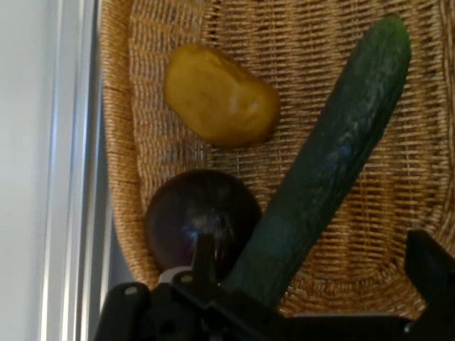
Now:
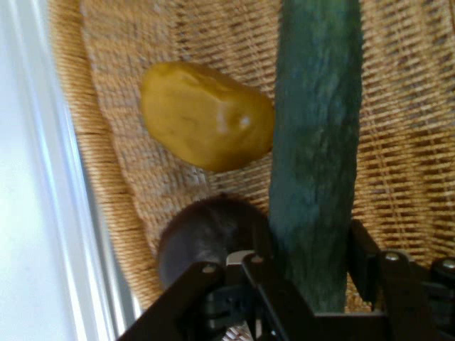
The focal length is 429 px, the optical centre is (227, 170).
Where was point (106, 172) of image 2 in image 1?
[120, 127]
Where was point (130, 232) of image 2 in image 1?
[128, 184]
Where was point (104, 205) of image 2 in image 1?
[112, 155]
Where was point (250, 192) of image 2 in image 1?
[241, 175]
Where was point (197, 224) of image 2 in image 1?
[193, 186]
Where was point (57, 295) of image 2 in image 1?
[33, 244]
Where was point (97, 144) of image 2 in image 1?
[118, 100]
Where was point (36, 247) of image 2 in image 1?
[24, 195]
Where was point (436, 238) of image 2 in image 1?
[394, 243]
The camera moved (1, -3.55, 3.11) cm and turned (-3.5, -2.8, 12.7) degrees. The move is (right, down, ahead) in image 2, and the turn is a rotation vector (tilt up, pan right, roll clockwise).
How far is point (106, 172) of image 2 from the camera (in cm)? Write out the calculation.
Match in image 1: (120, 127)
Lens distortion: small
Without the rotation = (120, 127) rotated by (3.5, 2.8, -12.7) degrees = (132, 123)
Shift in y = 123 − 172 = -49 px
Pixels from centre = 123 − 170 = -47 px
Depth = (focal length × move down − pixels from centre × move ahead) / shift = (429 × (-3.55) − (-47) × 3.11) / (-49) = (-1522.95 − (-146.17)) / (-49) = -1376.78 / (-49) = 28.1 cm
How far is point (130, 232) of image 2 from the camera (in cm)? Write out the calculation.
Match in image 1: (128, 184)
Lens distortion: small
Without the rotation = (128, 184) rotated by (3.5, 2.8, -12.7) degrees = (152, 177)
Shift in y = 177 − 232 = -55 px
Pixels from centre = 177 − 170 = 7 px
Depth = (focal length × move down − pixels from centre × move ahead) / shift = (429 × (-3.55) − 7 × 3.11) / (-55) = (-1522.95 − 21.77) / (-55) = -1544.72 / (-55) = 28.1 cm
